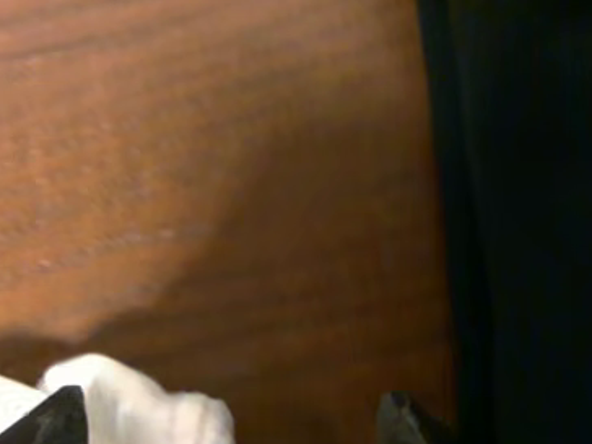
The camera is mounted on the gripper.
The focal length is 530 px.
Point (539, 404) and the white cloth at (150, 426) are 7 centimeters apart.
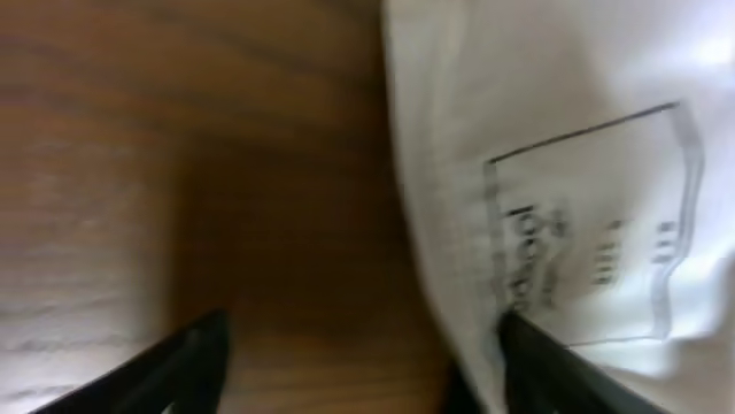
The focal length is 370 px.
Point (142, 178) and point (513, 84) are 11 centimeters apart.
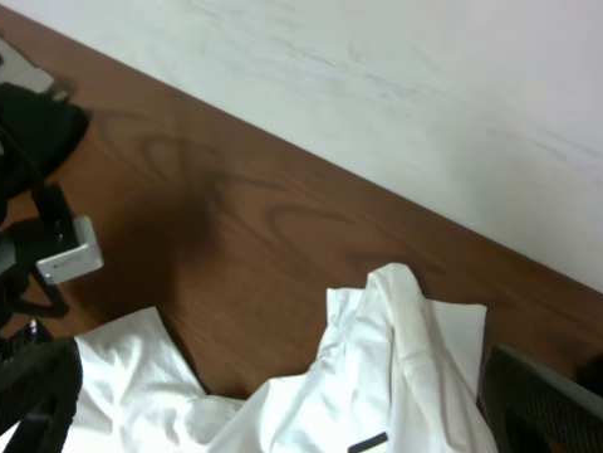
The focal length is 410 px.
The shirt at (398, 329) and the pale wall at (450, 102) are 21 centimeters apart.
